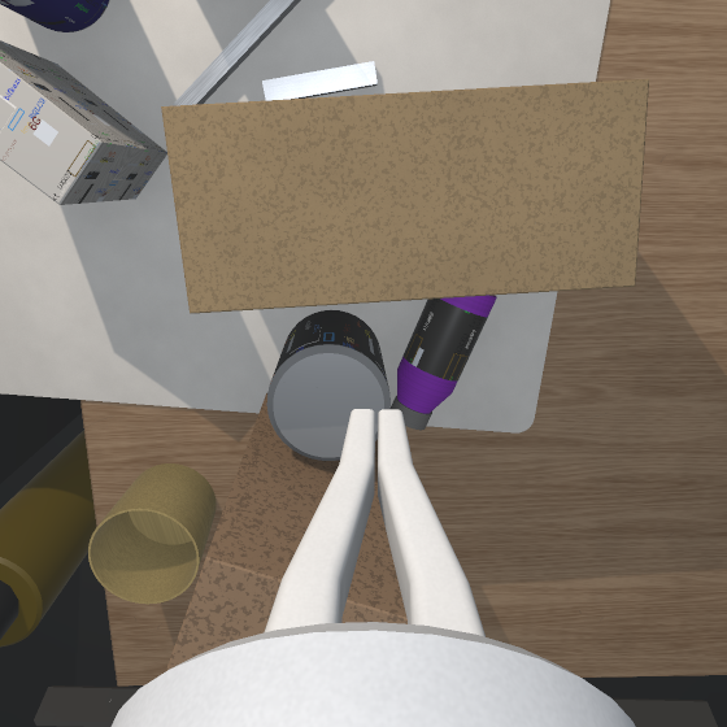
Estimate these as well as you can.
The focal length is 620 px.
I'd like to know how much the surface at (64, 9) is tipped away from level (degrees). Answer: 90°
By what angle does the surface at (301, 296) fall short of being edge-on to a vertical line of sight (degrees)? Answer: 90°
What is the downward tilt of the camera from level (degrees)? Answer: 74°
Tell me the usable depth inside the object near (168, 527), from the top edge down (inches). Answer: 3 inches
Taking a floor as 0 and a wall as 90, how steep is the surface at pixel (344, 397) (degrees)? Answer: 0°
